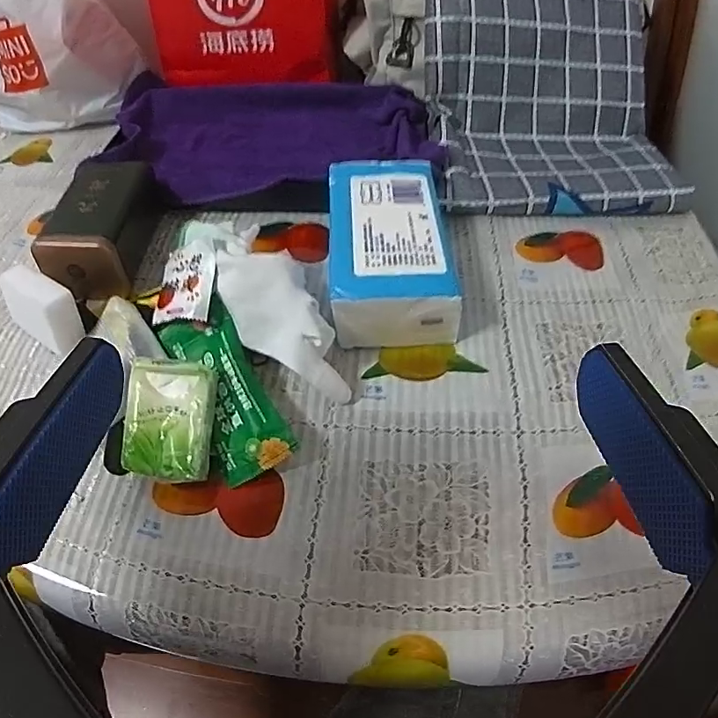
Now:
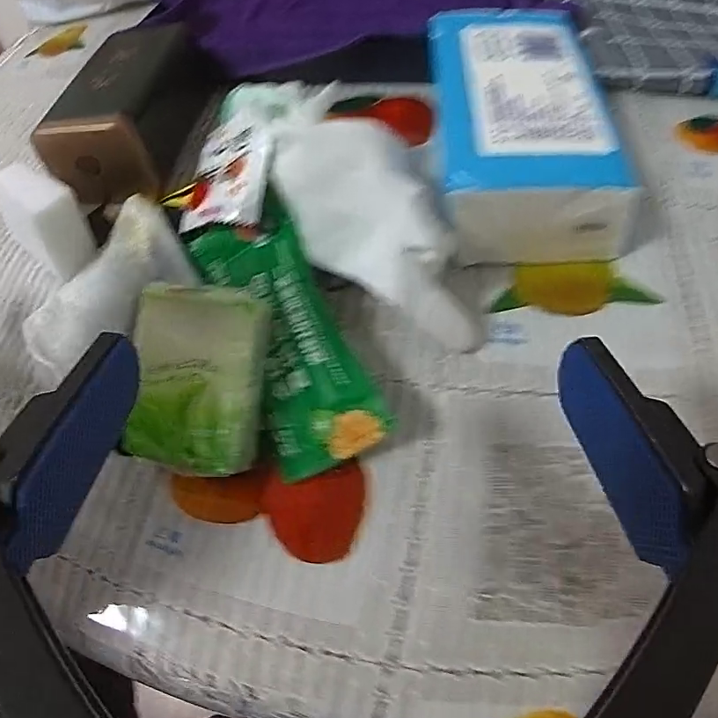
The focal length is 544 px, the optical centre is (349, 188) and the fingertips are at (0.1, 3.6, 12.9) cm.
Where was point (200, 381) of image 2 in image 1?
[173, 420]
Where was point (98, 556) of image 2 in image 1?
[101, 543]
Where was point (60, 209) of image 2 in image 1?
[63, 305]
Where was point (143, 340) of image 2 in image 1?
[133, 394]
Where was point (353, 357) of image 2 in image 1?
[272, 406]
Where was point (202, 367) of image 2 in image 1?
[174, 411]
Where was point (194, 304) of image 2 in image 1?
[167, 372]
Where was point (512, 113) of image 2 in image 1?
[381, 244]
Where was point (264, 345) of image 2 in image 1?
[213, 398]
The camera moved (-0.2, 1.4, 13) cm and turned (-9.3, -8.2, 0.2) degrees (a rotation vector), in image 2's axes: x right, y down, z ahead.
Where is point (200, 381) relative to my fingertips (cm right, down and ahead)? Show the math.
Match in image 1: (173, 420)
Lens distortion: too large to triangulate
Depth by eye: about 20.2 cm
Right of the camera: about -6.0 cm
Down from the camera: about 7.7 cm
Offset = (right, down, depth) - fingertips = (-6.0, 7.7, 20.2) - (0.1, 3.6, 12.9) = (-6.1, 4.1, 7.3) cm
Would closing now pinch that exact spot? no
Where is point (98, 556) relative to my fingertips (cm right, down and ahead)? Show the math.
Match in image 1: (101, 543)
Lens distortion: too large to triangulate
Depth by eye: about 17.5 cm
Right of the camera: about -10.8 cm
Down from the camera: about 15.8 cm
Offset = (right, down, depth) - fingertips = (-10.8, 15.8, 17.5) - (0.1, 3.6, 12.9) = (-10.9, 12.2, 4.6) cm
Would closing now pinch that exact spot? no
